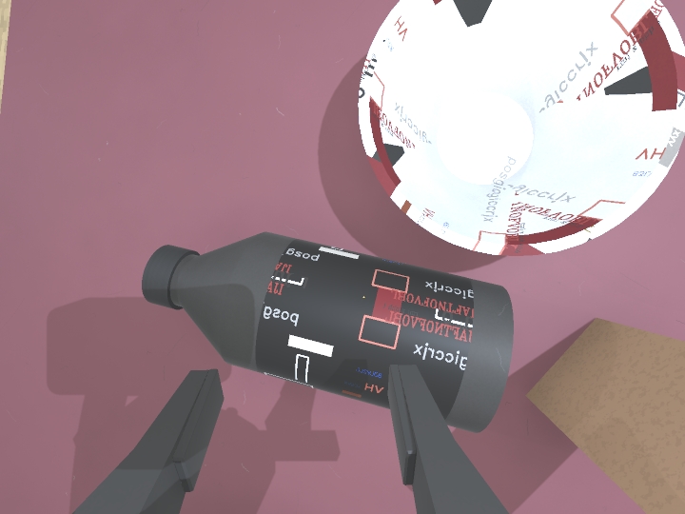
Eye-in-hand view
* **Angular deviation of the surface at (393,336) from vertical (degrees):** 81
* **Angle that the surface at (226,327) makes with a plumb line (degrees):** 74
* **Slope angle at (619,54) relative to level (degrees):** 56
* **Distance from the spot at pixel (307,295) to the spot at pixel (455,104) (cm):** 12.9
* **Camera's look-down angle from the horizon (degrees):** 83
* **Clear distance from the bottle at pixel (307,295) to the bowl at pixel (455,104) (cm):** 1.6
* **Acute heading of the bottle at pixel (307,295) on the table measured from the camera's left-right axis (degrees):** 13
